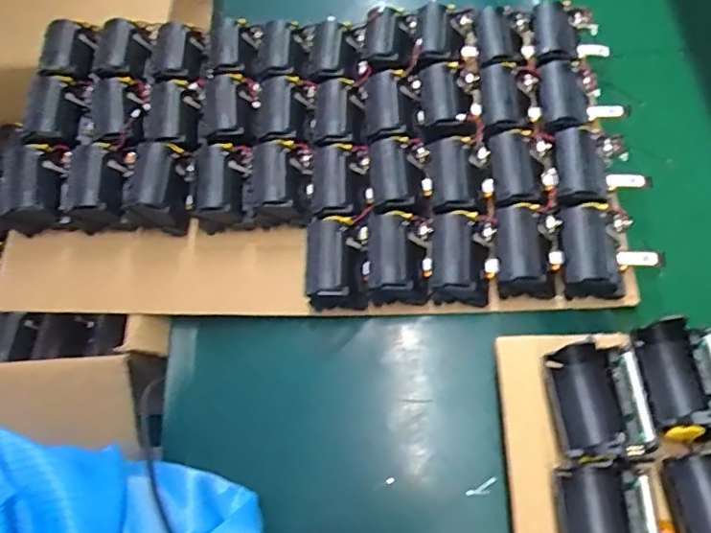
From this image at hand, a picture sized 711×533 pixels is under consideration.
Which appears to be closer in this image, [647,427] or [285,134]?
[647,427]

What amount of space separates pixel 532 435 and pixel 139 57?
473 mm

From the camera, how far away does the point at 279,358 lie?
0.449 meters

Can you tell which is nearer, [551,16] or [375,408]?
[375,408]

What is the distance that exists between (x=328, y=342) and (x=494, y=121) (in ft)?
0.771

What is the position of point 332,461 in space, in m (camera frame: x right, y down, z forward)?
(-0.018, 0.151, 0.421)

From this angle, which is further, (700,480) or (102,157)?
(102,157)

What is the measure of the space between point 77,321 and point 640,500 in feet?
1.569

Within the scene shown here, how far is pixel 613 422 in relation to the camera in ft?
1.102

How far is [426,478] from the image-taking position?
0.401 metres

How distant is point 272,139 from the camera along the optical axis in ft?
1.540

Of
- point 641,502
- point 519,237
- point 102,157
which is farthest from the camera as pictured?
point 102,157

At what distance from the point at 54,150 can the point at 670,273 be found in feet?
1.707

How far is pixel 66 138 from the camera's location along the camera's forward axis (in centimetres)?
47.4

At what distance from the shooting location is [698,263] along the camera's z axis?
431mm

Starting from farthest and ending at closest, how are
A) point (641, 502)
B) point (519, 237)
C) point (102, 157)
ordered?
point (102, 157) > point (519, 237) > point (641, 502)

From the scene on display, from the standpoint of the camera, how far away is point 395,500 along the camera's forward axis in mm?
401

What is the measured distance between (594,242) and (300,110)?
27.0cm

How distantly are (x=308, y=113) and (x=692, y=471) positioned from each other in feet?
1.298

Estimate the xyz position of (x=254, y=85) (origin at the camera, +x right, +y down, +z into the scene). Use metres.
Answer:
(-0.093, -0.167, 0.503)

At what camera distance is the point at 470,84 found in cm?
49.2

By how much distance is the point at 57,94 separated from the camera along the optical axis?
1.577 ft

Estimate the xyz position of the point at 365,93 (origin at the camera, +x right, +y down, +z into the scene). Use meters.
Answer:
(0.009, -0.156, 0.492)
